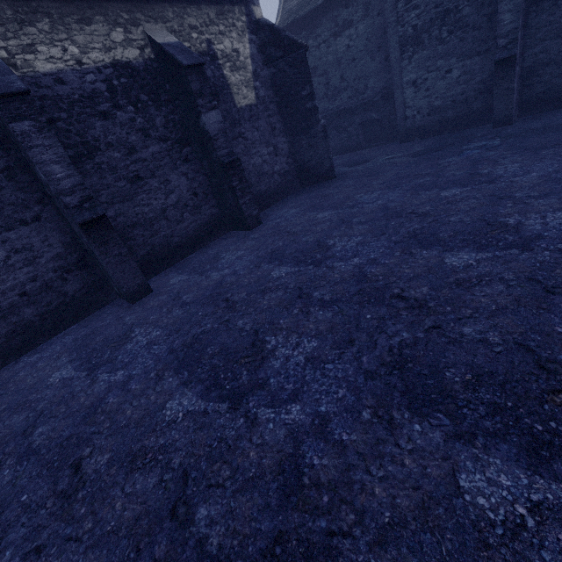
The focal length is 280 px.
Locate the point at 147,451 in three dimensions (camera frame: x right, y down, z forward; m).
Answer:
(-1.54, 1.97, 3.24)

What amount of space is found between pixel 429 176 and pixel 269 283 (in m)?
6.34

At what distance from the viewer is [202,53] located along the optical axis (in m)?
8.88

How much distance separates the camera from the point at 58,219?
6.85m

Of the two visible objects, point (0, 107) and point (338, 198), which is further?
point (338, 198)

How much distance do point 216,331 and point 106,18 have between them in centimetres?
842

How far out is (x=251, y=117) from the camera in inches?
413

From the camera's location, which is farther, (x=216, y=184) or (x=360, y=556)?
(x=216, y=184)

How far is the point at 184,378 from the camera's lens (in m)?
4.12

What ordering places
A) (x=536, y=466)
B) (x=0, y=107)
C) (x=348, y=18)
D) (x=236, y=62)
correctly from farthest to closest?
(x=348, y=18)
(x=236, y=62)
(x=0, y=107)
(x=536, y=466)

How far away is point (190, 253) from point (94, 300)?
10.1 feet

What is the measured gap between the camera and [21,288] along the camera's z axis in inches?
257

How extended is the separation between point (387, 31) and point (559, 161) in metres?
10.2

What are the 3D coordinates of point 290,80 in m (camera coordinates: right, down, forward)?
(0.35, -7.69, 10.77)

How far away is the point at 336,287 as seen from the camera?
193 inches

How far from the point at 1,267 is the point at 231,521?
735 centimetres

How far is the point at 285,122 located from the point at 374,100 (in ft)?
21.3

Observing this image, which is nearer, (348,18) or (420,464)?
(420,464)

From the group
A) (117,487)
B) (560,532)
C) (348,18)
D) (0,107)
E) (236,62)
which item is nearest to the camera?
(560,532)

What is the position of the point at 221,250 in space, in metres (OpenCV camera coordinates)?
(-1.84, -0.94, 8.74)

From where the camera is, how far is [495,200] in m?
5.80

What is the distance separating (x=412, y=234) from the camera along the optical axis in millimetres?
5715

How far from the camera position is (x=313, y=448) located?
8.77 feet
